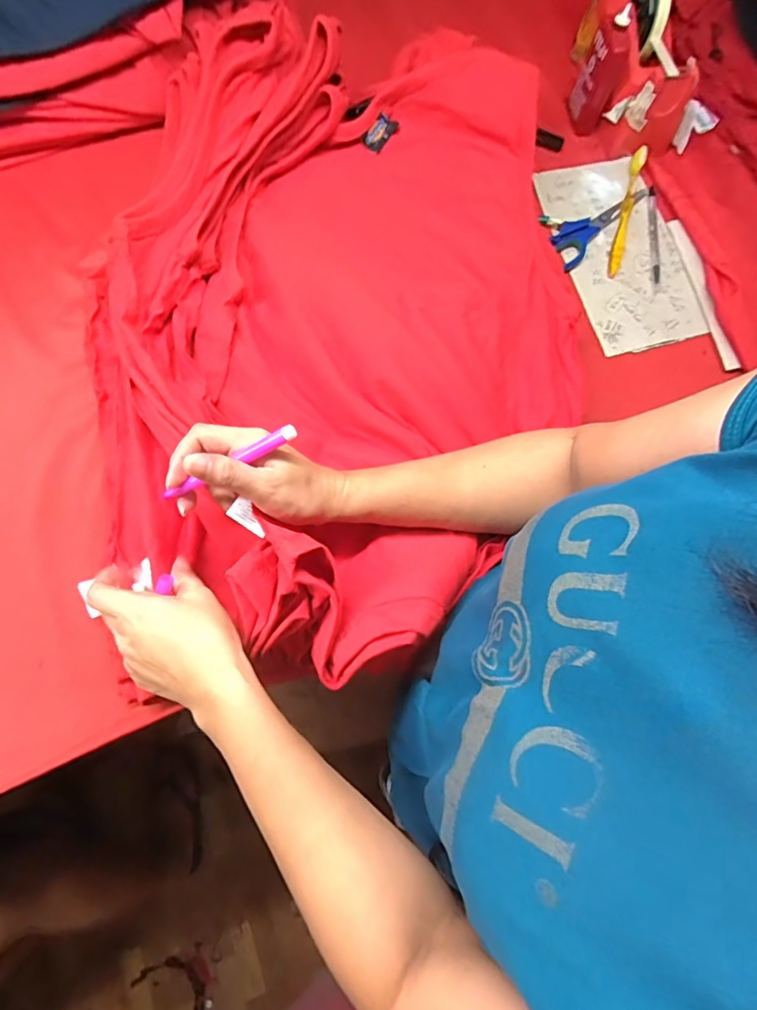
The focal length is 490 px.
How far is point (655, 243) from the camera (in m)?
0.592
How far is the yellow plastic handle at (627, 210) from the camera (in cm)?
60.1
